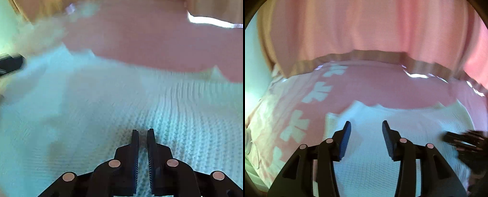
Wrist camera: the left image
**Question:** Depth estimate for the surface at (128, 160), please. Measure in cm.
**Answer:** Approx. 8.5 cm.

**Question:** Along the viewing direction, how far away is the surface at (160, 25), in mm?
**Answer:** Approx. 272 mm.

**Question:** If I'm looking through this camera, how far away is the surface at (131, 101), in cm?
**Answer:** Approx. 16.9 cm.

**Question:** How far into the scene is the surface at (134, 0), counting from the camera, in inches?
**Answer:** Approx. 13.9 in.

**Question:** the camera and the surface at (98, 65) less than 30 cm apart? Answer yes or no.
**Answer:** Yes.

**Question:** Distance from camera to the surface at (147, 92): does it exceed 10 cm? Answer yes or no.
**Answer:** Yes.

